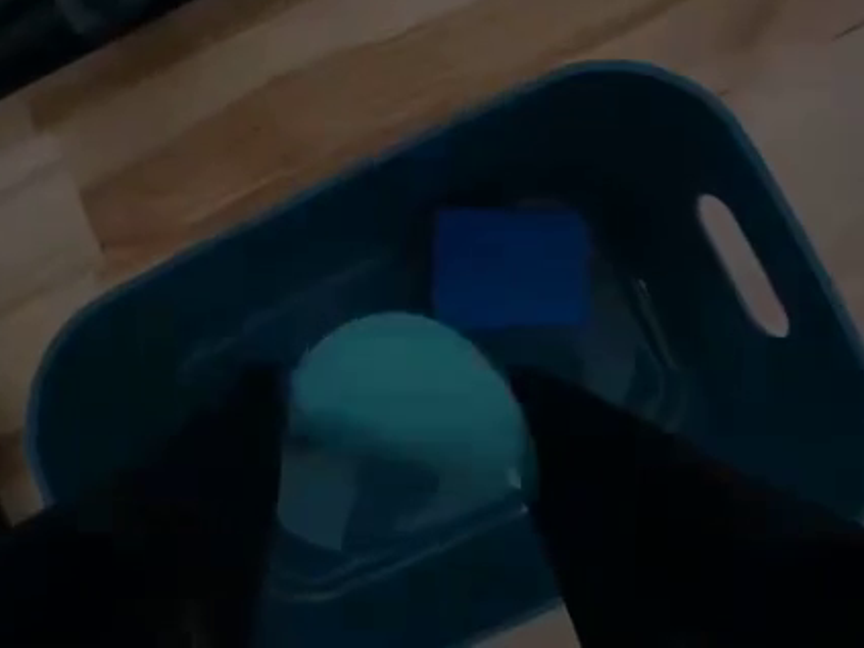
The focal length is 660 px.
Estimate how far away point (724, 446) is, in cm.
16.0
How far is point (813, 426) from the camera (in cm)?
13.3
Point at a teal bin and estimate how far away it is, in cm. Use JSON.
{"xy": [611, 140], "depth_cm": 14.9}
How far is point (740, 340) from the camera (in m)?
0.150
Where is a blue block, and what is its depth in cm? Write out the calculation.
Pixel: (511, 256)
Endpoints: (434, 268), (587, 268)
Size in pixels = 587 - 434 = 153 px
Real size ≈ 3.7 cm
Depth = focal length × real size / size in pixels = 660 × 3.7 / 153 = 16.0 cm
